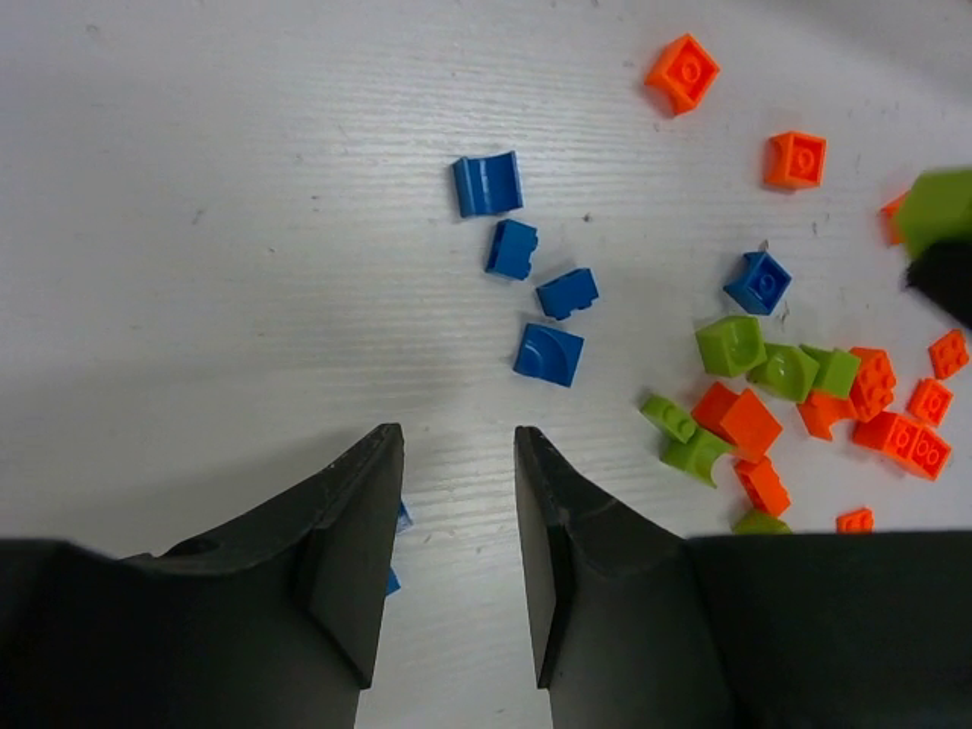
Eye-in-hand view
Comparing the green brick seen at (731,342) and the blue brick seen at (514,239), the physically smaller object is the blue brick.
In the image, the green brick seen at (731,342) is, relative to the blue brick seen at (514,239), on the right.
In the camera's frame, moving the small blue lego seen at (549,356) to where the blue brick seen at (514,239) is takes 1.1 cm left, 3.3 cm up and 1.1 cm back.
